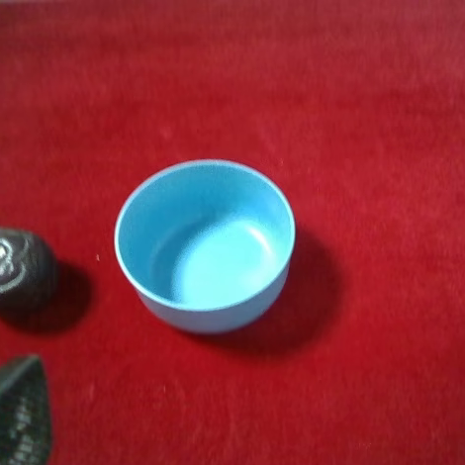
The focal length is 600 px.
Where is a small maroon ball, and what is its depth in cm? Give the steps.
Position in the image: (8, 271)
Edge pixels: (8, 229), (8, 312)
Span in pixels = 312 - 229 = 83 px
Real span ~ 5.3 cm
Depth = focal length * real span / span in pixels = 600 * 5.3 / 83 = 38.3 cm
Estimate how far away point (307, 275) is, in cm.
42.3
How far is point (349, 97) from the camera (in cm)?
51.8
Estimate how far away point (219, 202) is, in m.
0.44
